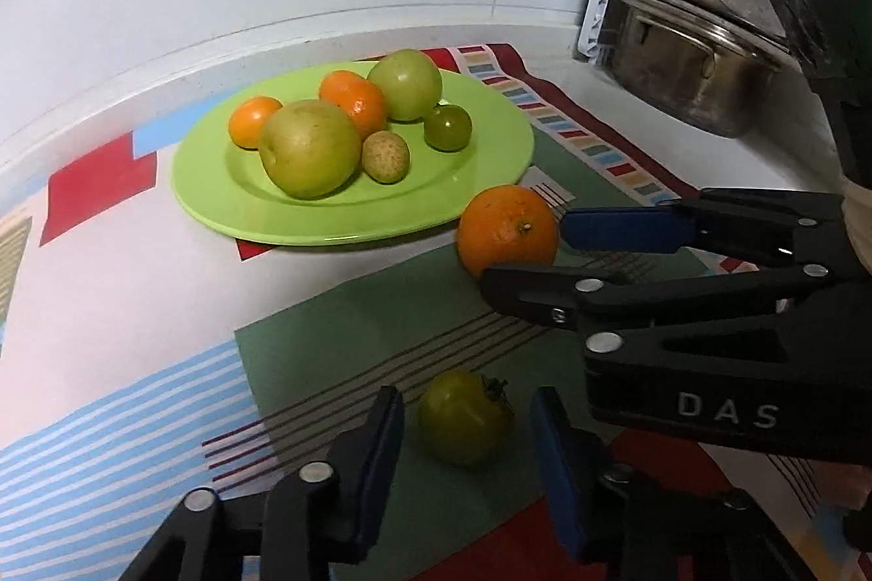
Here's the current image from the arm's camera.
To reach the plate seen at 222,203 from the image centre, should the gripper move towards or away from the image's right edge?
Away from.
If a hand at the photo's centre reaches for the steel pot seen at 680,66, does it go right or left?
Right.
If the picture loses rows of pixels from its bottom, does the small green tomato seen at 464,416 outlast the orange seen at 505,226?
No.
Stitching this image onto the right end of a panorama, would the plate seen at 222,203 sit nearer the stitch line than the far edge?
Yes.
